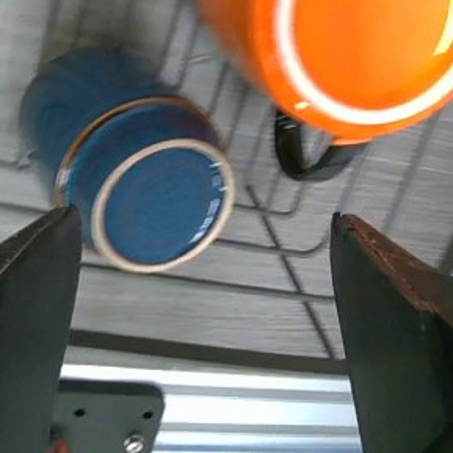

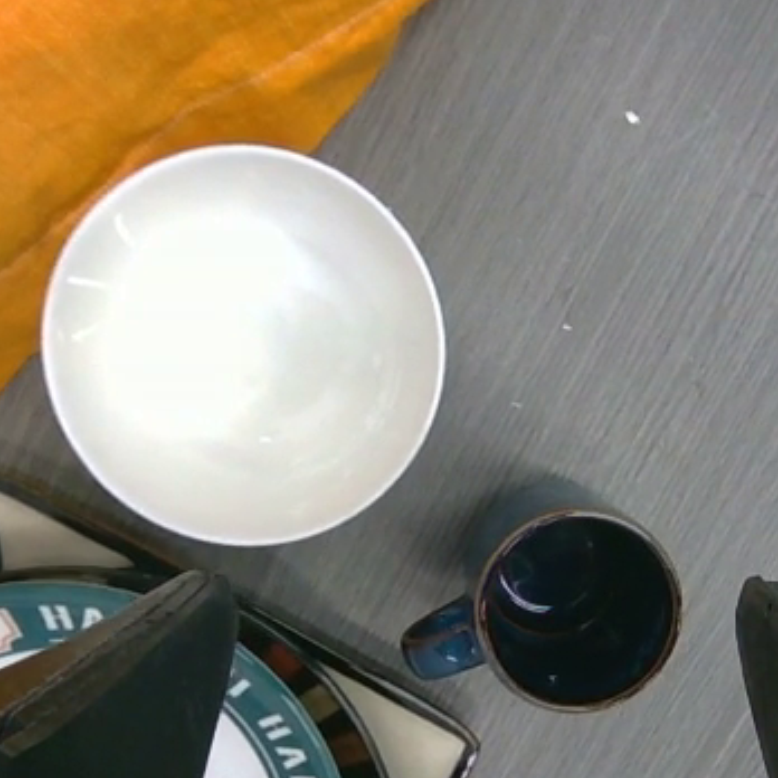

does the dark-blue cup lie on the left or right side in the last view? Right
